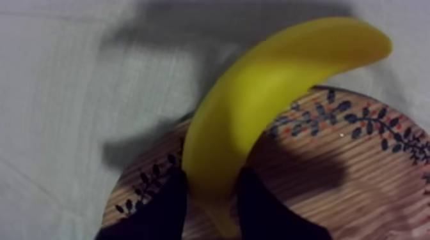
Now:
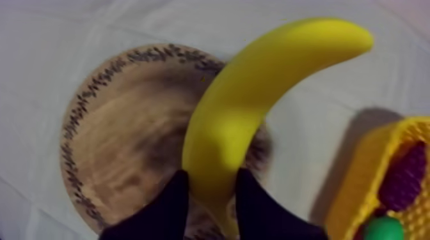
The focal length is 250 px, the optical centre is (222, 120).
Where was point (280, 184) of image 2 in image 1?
out of view
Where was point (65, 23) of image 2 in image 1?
[54, 39]
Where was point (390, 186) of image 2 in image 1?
out of view
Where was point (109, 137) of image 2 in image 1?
out of view
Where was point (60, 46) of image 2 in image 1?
[53, 91]
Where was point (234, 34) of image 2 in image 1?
out of view
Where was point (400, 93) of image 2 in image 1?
out of view
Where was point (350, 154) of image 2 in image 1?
out of view
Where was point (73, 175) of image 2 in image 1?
out of view
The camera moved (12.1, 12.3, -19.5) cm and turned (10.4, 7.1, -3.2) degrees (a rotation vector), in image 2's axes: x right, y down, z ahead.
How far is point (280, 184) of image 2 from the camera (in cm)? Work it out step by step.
Match in image 1: out of view, so can't triangulate
Depth by eye ≈ 32.5 cm
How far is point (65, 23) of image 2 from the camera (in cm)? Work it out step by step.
Match in image 1: (54, 39)
Lens distortion: too large to triangulate
Depth by eye ≈ 34.4 cm
